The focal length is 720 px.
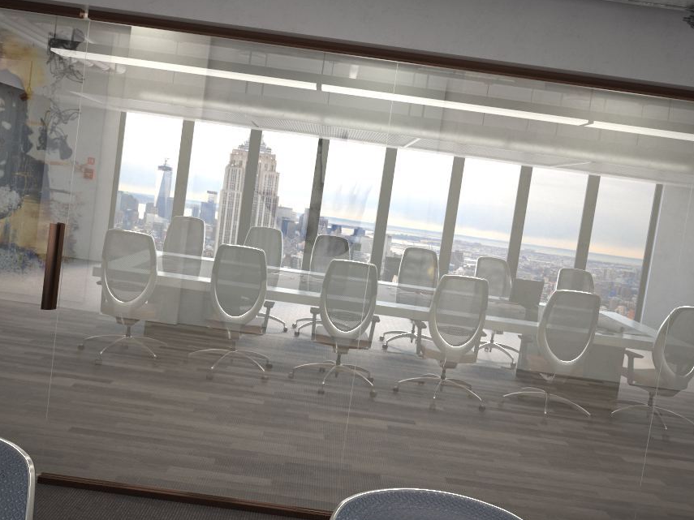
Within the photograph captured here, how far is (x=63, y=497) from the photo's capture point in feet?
11.9

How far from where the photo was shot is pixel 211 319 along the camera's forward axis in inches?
145

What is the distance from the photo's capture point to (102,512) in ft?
11.6

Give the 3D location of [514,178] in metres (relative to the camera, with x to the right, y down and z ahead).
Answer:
(0.84, -0.41, 3.65)

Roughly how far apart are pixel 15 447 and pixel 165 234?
236cm

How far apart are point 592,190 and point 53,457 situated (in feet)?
10.2

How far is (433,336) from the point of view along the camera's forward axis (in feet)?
12.2

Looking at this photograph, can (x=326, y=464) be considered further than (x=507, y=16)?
Yes

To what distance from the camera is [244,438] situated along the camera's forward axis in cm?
375

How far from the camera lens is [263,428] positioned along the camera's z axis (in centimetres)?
375

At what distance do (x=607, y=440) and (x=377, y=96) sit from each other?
83.9 inches

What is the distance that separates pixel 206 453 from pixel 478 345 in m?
1.52

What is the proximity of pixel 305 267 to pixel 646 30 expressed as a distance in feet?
6.60

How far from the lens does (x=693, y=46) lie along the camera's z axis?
349 centimetres

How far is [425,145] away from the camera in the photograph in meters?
3.62

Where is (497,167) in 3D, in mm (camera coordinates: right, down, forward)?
(760, -467, 3644)

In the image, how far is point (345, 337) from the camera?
12.2 feet

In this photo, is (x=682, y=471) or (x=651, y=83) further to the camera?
(x=682, y=471)

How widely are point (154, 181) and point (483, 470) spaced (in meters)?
2.26

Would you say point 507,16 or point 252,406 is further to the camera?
point 252,406

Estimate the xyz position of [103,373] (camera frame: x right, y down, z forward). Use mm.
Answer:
(-1260, 588, 3698)
